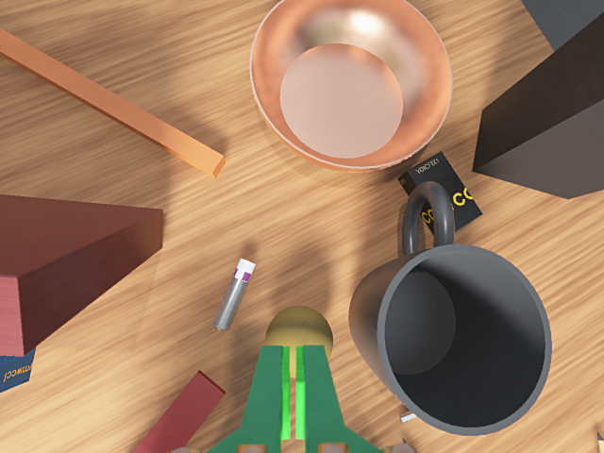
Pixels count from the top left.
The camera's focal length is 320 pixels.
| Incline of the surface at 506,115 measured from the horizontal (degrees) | 90° |
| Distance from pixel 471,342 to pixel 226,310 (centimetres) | 15.1 centimetres |
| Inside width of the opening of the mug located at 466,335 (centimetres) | 7.7 centimetres |
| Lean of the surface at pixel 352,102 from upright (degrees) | 90° |
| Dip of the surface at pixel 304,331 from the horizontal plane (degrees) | 24° |
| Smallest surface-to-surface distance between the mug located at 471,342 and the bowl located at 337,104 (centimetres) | 1.8 centimetres |
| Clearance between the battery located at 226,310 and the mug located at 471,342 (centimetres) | 6.6 centimetres |
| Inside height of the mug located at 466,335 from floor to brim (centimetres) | 6.7 centimetres |
